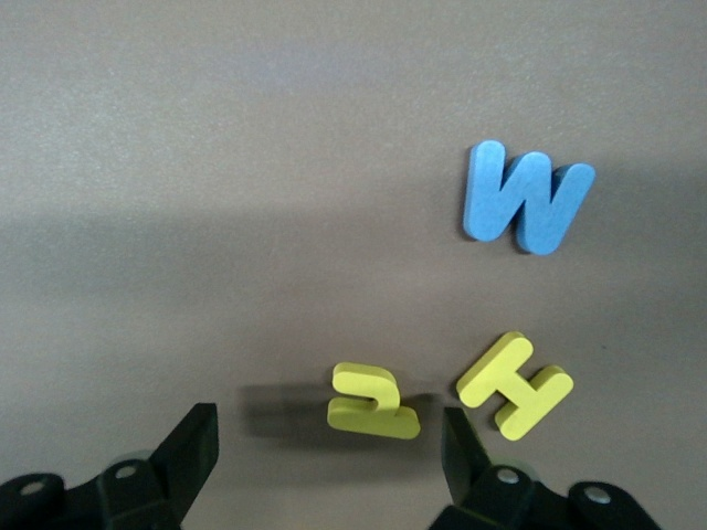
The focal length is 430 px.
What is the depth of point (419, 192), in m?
0.14
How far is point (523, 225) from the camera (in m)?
0.14
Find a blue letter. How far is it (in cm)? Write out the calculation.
Pixel: (548, 198)
Edge pixels: (467, 185), (576, 213)
Size in pixels = √((576 − 467)² + (213 − 185)²) = 113 px
Real size ≈ 3.6 cm
Distance = focal length × real size ÷ size in pixels = 430 × 3.6 ÷ 113 = 13.7 cm
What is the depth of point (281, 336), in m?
0.15
